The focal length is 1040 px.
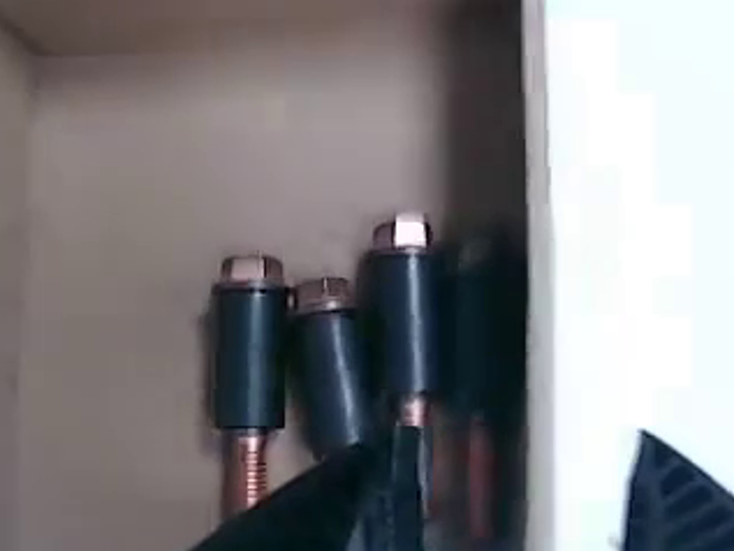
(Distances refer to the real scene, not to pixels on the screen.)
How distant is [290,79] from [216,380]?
8.9 cm

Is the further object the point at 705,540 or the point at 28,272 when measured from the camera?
the point at 28,272

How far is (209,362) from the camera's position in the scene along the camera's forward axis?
0.945ft

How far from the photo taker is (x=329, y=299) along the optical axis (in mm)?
266

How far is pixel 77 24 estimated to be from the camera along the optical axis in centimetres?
30.3

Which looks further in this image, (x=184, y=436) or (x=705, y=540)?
(x=184, y=436)

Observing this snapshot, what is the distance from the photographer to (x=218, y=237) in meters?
0.296

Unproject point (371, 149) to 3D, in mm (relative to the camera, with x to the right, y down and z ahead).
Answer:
(1, -35, 292)

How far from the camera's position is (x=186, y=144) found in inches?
11.99

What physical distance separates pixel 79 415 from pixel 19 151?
7.6cm

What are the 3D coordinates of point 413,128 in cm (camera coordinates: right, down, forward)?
(1.3, -4.1, 29.0)

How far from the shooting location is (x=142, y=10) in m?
0.295

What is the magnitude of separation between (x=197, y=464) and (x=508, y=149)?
11.8cm

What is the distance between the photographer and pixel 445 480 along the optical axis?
0.262m

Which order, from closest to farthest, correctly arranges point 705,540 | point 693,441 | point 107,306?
point 705,540 < point 693,441 < point 107,306

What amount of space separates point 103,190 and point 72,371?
0.051m

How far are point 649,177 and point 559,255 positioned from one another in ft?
0.106

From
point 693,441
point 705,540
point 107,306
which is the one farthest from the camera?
point 107,306

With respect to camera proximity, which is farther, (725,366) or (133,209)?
(133,209)

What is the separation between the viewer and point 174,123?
30.7cm

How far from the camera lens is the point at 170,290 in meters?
0.296

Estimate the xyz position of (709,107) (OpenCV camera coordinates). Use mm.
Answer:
(92, -46, 276)

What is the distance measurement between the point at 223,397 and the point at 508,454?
7.4cm
